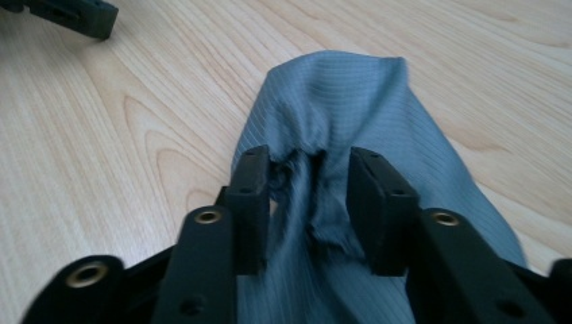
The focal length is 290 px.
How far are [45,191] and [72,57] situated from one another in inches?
3.75

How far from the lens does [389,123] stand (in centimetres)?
12.2

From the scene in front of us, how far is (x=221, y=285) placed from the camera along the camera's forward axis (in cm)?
5.0

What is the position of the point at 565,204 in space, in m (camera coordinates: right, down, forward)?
(0.121, 0.018, 0.126)

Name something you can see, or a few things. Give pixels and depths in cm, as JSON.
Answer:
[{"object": "cloth", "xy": [351, 95], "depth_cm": 12.9}]

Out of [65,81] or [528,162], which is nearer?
[528,162]

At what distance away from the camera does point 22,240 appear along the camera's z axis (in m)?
0.125

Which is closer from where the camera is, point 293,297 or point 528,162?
point 293,297

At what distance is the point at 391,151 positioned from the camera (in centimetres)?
11.6

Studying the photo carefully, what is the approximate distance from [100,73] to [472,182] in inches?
8.14

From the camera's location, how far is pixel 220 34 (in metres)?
0.191

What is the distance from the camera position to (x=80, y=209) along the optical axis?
13.2 cm

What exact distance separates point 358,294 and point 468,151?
0.094 meters

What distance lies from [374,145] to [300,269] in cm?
5.6

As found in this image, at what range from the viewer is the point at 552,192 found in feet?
0.423

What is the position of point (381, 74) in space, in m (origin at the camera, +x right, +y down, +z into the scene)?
(0.045, -0.041, 0.137)

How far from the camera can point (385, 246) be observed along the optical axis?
71 millimetres

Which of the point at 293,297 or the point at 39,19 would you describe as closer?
the point at 293,297
